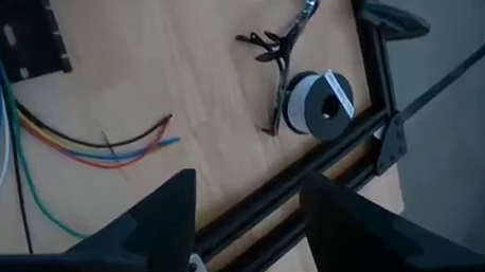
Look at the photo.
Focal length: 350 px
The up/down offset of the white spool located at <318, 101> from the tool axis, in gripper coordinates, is 0.04 meters down.
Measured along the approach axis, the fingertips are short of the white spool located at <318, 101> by 0.23 meters.
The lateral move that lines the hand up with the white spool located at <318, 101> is 0.09 meters to the right.
